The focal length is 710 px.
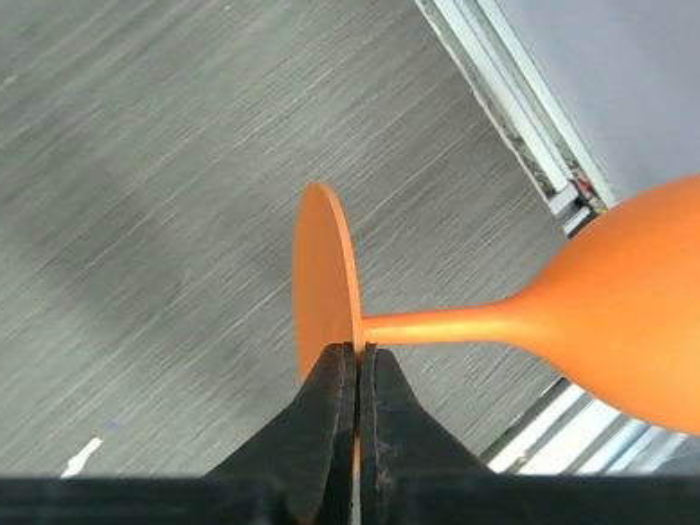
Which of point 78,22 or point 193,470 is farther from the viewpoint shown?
point 193,470

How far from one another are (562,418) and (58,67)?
0.33 m

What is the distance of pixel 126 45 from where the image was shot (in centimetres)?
33.3

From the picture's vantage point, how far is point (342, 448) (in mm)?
91

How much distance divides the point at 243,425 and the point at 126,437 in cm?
5.8

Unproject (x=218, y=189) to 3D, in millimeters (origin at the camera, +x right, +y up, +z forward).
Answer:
(-65, 36, 351)

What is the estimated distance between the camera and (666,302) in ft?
0.48

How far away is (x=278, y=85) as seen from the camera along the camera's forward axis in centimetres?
35.5

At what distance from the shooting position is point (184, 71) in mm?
341

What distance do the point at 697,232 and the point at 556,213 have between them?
27.4 cm

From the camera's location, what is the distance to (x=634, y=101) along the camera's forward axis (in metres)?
0.38

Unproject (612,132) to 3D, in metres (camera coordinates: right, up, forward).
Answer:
(0.156, 0.077, 0.416)

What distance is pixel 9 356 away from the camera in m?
0.33

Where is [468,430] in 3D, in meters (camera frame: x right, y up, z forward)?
(0.068, -0.097, 0.403)

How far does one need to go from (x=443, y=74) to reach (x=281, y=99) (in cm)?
8.9

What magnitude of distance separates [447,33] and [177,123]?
6.02 inches

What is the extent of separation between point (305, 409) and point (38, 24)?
286 millimetres

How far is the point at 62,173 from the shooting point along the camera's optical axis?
33.1 cm

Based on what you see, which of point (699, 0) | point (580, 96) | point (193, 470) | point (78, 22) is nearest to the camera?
point (699, 0)

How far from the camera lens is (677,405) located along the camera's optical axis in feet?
0.49

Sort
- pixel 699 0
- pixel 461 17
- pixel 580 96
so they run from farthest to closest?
pixel 580 96
pixel 461 17
pixel 699 0

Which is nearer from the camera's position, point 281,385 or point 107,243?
point 107,243

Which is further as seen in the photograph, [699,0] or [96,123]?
[96,123]
